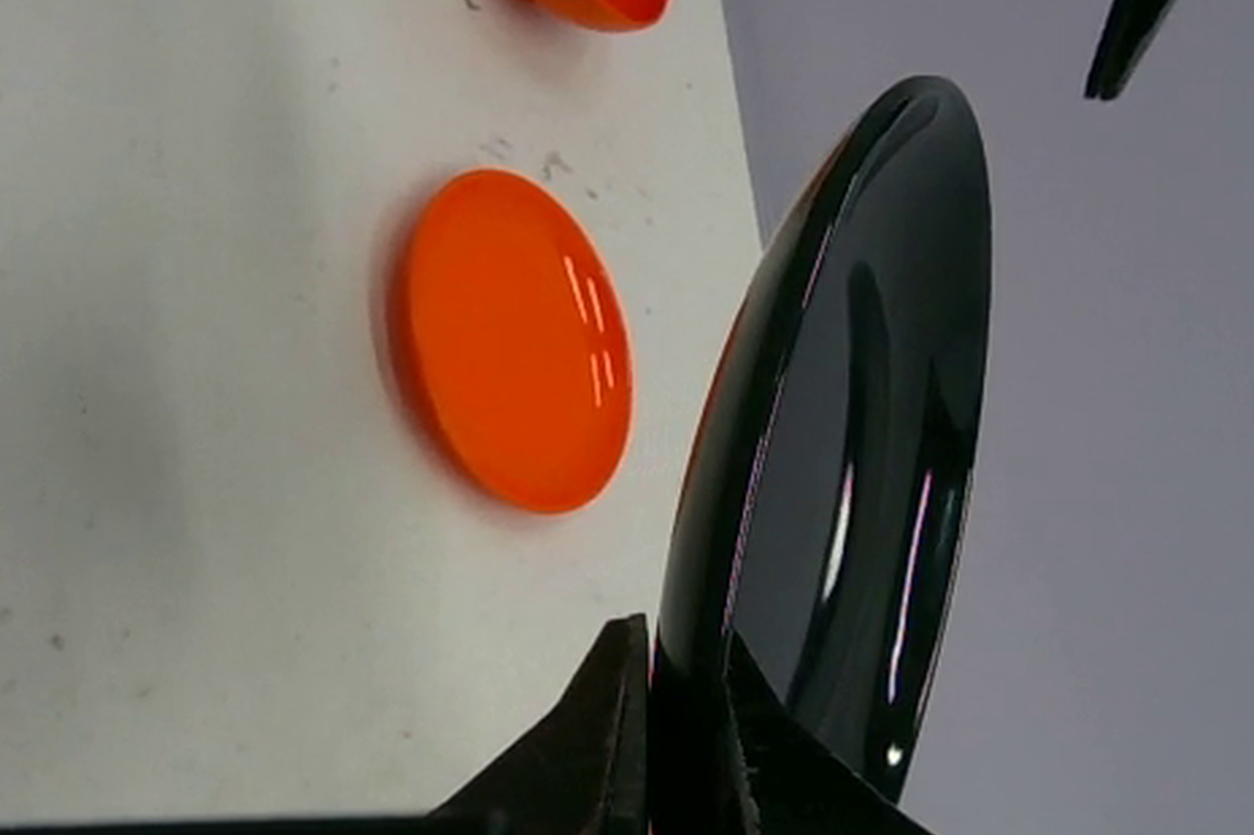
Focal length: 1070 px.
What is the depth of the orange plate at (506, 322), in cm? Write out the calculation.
True size ≈ 14.6 cm
Edge pixels: (456, 180), (565, 508)
Size in pixels = √((565 − 456)² + (508 − 180)²) = 346 px
Distance = focal length × true size / size in pixels = 1070 × 14.6 / 346 = 45.2 cm
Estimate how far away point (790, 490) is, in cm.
18.0
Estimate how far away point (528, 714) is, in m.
0.45
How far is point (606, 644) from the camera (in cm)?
12.2
